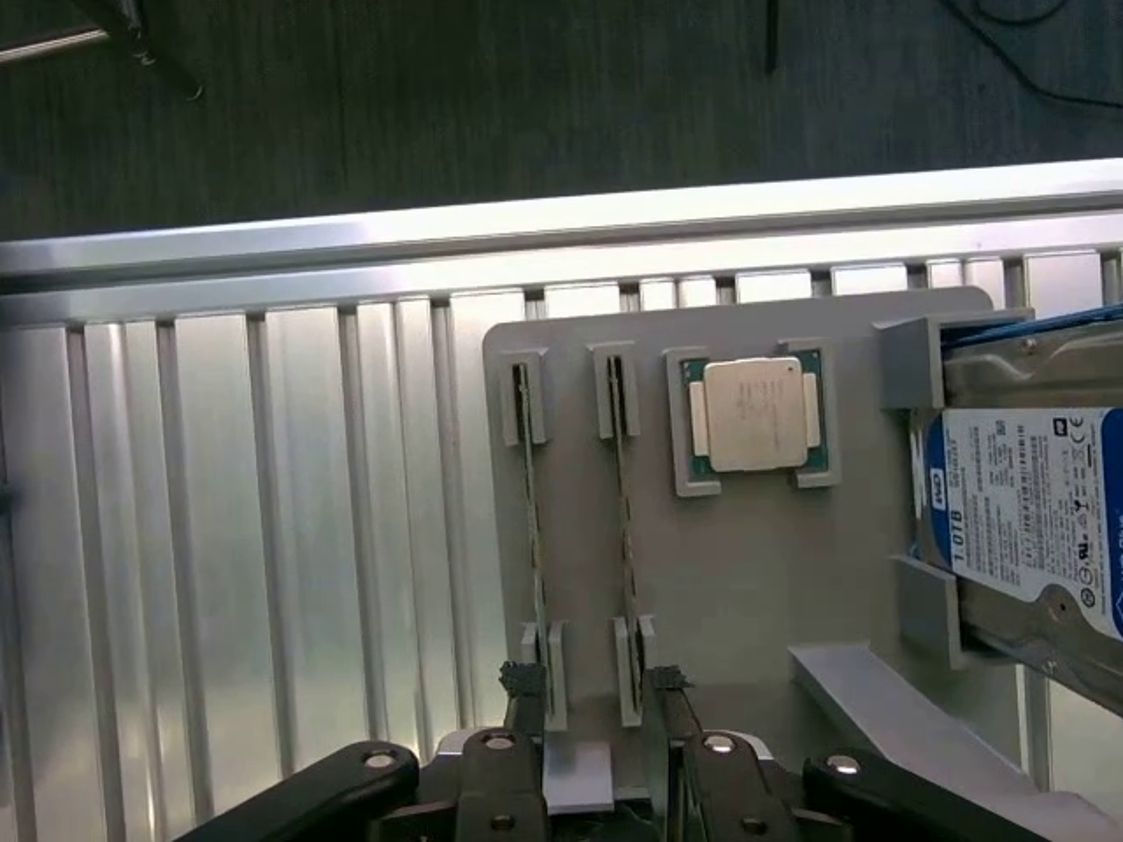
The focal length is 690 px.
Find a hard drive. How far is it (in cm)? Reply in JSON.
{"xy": [1020, 490], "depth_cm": 20.6}
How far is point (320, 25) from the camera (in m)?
1.126
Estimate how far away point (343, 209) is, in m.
1.121
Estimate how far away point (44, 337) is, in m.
0.294
